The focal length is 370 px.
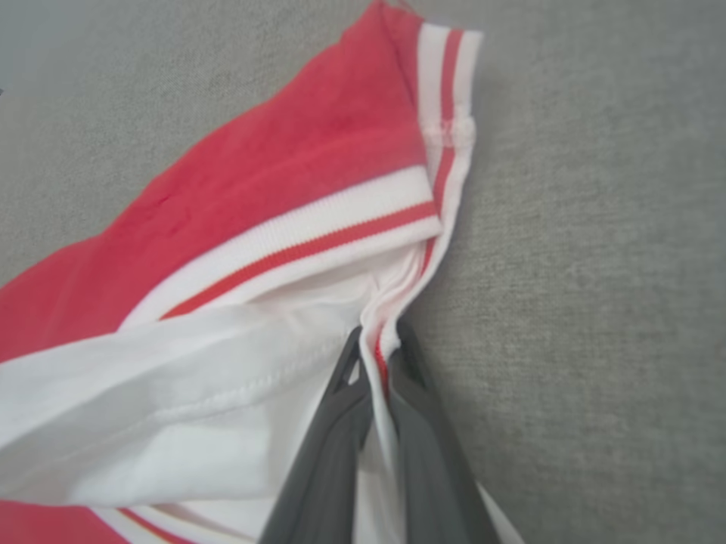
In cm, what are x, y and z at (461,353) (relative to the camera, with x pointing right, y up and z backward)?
(2.1, -1.7, -7.8)

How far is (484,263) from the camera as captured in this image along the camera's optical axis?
0.258 feet

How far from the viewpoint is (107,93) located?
0.20 meters

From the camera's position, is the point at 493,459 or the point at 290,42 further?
the point at 290,42

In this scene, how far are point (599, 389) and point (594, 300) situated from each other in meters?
0.02

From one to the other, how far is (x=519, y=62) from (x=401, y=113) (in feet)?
0.10

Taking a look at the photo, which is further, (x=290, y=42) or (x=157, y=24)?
(x=157, y=24)

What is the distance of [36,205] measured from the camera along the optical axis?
20.6cm

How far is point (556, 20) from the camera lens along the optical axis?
84mm

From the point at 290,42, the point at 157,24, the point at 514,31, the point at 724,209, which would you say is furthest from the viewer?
the point at 157,24

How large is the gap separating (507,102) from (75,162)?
21.3 cm

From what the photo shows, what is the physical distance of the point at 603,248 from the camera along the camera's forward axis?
67mm

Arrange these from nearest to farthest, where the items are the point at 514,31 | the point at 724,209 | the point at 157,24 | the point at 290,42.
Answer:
the point at 724,209 < the point at 514,31 < the point at 290,42 < the point at 157,24

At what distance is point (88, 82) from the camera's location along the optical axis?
0.22 meters

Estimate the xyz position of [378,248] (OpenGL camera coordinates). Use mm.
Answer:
(4, 5, -85)

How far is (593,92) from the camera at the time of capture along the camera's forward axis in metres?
0.08

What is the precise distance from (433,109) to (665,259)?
0.06m

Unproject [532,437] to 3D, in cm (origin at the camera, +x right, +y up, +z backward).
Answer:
(3.1, -3.1, -6.8)

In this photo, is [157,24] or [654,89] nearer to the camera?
[654,89]

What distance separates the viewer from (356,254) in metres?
0.09

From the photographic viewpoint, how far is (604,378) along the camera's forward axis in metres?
0.06

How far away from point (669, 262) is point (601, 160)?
0.02 metres

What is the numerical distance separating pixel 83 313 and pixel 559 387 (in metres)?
0.14
